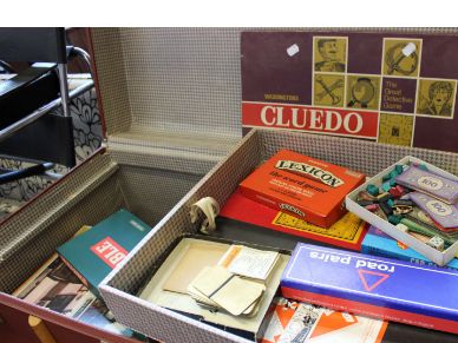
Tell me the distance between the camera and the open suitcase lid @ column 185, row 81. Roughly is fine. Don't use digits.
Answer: one hundred thirty-one centimetres
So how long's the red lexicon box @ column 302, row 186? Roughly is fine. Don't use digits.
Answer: nineteen centimetres
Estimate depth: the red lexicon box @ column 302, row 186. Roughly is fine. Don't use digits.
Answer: one hundred thirteen centimetres
